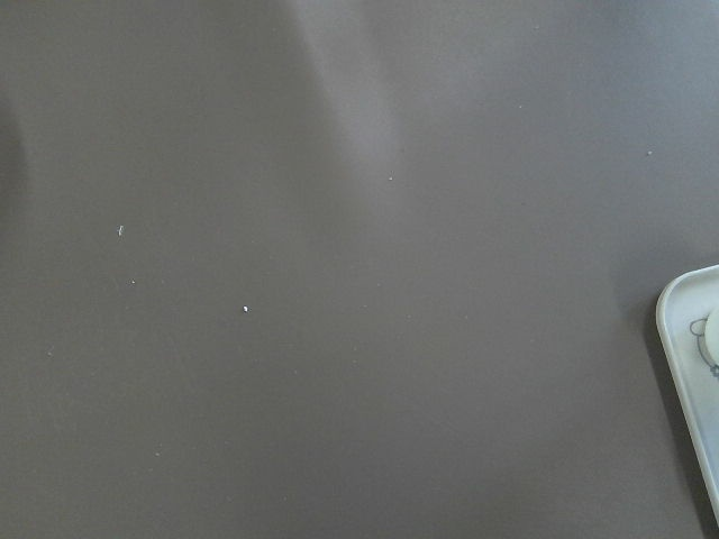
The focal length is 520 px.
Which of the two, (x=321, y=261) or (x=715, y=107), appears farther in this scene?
(x=715, y=107)

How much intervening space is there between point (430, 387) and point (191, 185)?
0.713 ft

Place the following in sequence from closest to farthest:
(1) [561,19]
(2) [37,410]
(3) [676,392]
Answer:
(2) [37,410], (3) [676,392], (1) [561,19]

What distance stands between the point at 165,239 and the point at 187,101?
3.98 inches

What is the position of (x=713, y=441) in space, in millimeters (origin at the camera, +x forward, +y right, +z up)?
(372, 253, -121)

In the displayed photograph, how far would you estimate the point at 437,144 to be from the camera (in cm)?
38.6

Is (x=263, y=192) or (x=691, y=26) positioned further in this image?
(x=691, y=26)

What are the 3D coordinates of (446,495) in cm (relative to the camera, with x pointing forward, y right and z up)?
(35.1, 5.8, -15.0)

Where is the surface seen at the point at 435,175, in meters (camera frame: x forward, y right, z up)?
(0.382, 0.055, 0.071)

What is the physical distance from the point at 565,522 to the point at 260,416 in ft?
0.72

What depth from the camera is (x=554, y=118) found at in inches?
15.64

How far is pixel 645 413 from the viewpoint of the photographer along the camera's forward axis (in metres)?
0.37

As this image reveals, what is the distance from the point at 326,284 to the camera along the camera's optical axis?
36.4cm

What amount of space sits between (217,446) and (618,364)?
0.935 ft

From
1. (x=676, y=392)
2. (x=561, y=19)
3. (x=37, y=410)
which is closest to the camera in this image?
(x=37, y=410)

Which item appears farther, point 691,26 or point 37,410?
point 691,26

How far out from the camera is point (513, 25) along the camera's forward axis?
40.5cm

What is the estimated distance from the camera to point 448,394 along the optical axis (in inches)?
14.21

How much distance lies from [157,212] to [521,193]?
261 mm

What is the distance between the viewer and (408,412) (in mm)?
357

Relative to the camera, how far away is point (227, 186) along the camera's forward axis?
0.37 meters

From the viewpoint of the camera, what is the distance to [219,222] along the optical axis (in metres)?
0.36

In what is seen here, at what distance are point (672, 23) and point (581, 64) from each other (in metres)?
0.09
